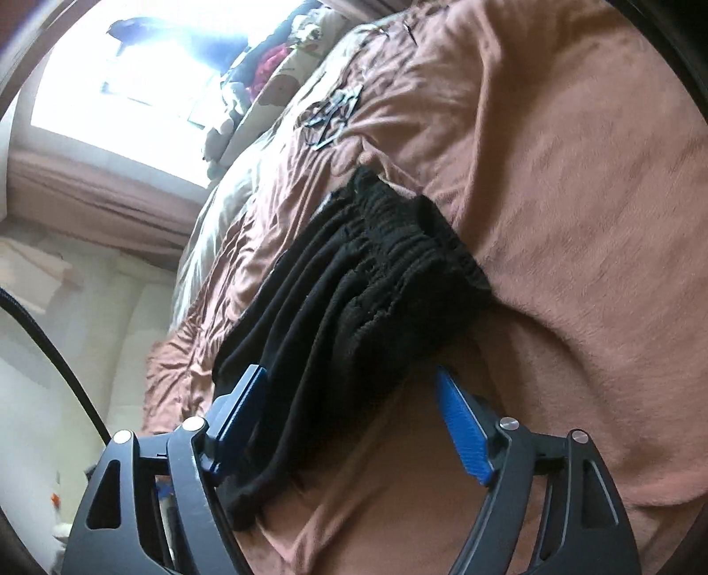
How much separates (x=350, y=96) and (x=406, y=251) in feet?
1.16

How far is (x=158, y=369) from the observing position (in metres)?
0.84

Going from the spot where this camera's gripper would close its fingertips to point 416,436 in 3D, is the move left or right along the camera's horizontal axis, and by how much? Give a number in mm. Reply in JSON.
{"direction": "right", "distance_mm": 32}

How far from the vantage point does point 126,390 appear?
867 mm

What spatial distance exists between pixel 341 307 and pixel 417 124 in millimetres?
189

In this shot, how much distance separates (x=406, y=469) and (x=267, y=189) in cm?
59.6

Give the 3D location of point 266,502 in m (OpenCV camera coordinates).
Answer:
(-0.079, 0.182, 0.191)

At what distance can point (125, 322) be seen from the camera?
1.05 meters

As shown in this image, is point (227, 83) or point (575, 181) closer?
point (575, 181)

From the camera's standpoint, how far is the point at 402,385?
0.502ft

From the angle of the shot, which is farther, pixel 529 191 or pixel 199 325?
pixel 199 325

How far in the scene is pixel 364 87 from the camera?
1.022 feet

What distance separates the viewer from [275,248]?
0.35 meters

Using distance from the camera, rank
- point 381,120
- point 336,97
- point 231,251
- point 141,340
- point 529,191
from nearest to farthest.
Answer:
1. point 529,191
2. point 381,120
3. point 336,97
4. point 231,251
5. point 141,340

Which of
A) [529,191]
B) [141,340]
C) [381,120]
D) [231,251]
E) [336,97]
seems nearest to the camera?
[529,191]

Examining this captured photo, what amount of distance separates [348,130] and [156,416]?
1.02 metres

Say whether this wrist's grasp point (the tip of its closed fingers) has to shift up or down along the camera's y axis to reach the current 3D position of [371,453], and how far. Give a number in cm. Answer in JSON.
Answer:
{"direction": "down", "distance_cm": 5.8}

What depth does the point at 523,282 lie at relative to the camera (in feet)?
0.40

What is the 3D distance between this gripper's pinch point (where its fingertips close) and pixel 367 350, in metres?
0.01

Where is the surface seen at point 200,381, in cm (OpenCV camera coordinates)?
(-37.8, 20.2, 59.0)

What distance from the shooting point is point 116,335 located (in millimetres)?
981

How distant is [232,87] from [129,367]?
4.461ft

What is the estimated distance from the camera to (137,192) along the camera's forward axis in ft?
2.95

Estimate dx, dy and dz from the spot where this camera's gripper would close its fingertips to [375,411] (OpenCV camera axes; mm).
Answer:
(13, 33, 33)

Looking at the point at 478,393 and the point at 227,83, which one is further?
the point at 227,83

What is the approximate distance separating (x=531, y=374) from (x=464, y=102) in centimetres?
21.1

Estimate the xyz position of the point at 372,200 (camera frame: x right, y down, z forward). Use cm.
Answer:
(1.2, -6.4, 17.3)
